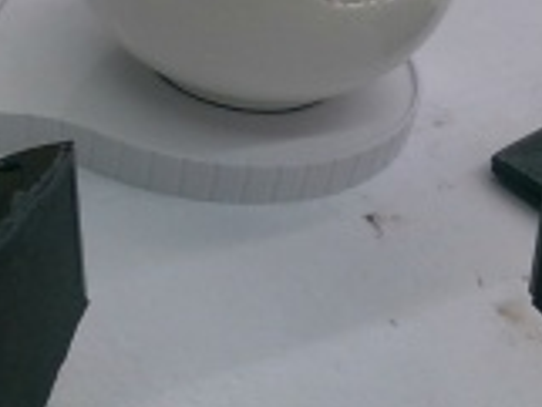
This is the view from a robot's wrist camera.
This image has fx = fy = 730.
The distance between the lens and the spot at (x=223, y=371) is 186 mm.
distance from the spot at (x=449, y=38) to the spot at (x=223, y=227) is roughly 195 mm
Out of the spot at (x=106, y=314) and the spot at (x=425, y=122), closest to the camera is the spot at (x=106, y=314).
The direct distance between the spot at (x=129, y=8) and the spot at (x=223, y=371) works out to 109 mm.
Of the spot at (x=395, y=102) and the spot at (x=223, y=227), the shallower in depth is the spot at (x=223, y=227).
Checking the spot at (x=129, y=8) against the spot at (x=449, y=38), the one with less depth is the spot at (x=129, y=8).
